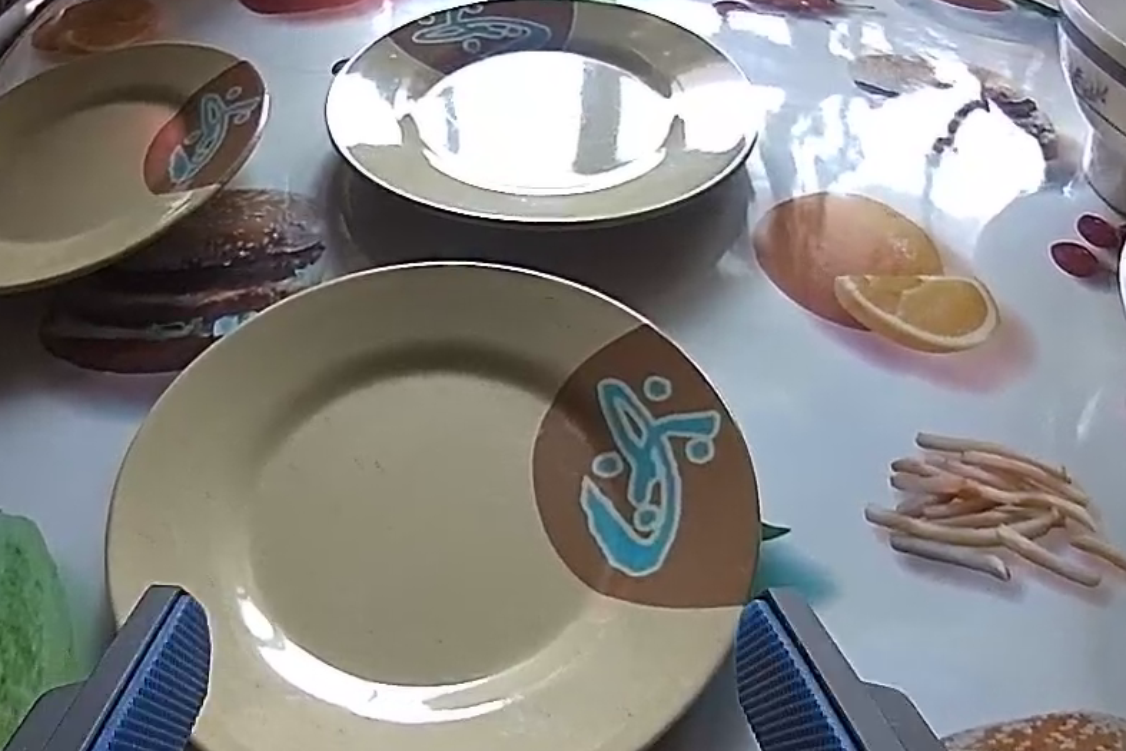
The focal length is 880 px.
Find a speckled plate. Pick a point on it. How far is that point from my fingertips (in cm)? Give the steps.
Where the fingertips would meet: pixel (462, 600), depth ≈ 13.1 cm
Speckled plate: pixel (530, 112), depth ≈ 30.5 cm
Forward = object depth - fingertip depth = 30.5 - 13.1 = 17.4 cm
Right of the fingertips ≈ 2.4 cm
Down from the fingertips ≈ -12.8 cm
Distance = √(forward² + right² + down²) = √(17.4² + 2.4² + (-12.8)²) = 21.7 cm
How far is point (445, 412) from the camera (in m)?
0.223
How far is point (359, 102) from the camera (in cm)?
29.8
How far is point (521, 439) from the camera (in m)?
0.215
